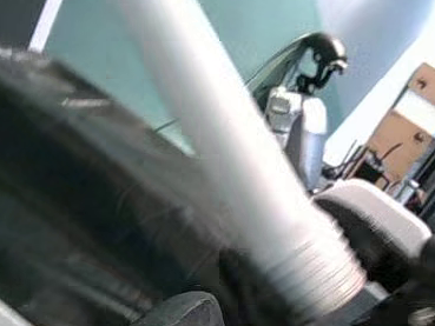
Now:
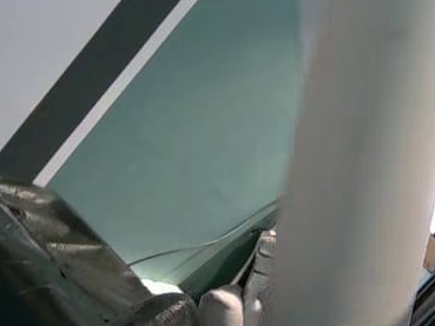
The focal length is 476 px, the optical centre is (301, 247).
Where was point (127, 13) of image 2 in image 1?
out of view
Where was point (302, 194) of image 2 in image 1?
moved
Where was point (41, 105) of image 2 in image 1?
out of view
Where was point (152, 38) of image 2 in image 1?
out of view
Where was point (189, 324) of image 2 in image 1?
on the gripper
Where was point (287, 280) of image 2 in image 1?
moved
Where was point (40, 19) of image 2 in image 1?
out of view
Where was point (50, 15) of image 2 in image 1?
out of view
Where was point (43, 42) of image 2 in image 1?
out of view
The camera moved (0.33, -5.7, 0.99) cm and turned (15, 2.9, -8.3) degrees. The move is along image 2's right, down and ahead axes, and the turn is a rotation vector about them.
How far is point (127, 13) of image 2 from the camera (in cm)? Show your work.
Same point in image 1: out of view, so can't triangulate
Depth by eye ≈ 62.1 cm
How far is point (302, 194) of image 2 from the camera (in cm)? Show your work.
Same point in image 1: it moved, so can't triangulate
Depth by eye ≈ 9.2 cm
